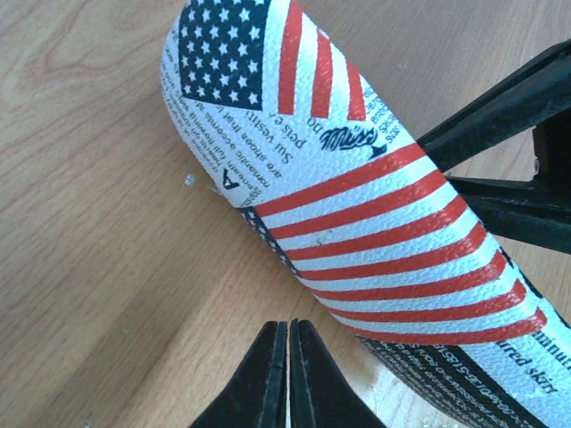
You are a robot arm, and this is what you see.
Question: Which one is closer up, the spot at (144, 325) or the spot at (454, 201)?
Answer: That would be the spot at (454, 201).

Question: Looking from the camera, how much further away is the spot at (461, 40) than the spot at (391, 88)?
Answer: My estimate is 1.6 in.

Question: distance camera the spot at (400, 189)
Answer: 3.0 in, roughly.

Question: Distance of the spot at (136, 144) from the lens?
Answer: Looks like 5.1 in.

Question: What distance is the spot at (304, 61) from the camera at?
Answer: Somewhere near 2.8 in.

